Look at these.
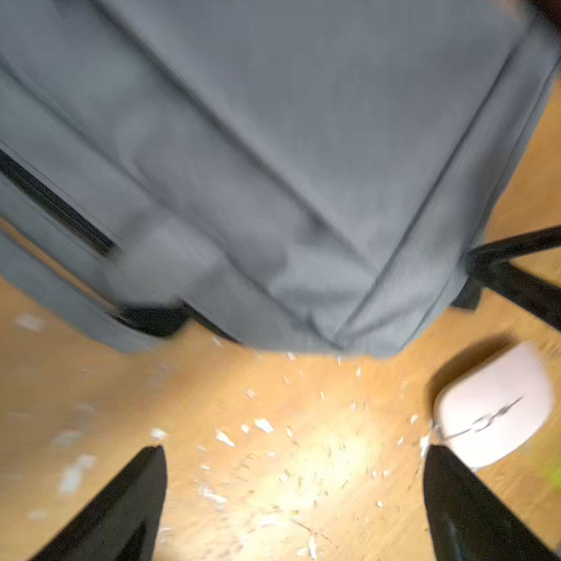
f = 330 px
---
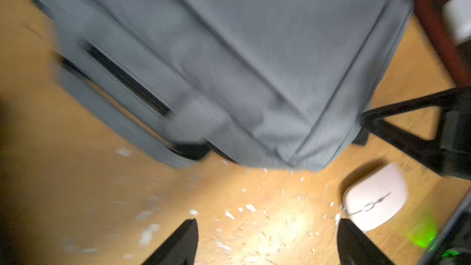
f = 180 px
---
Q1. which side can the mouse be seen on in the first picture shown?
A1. right

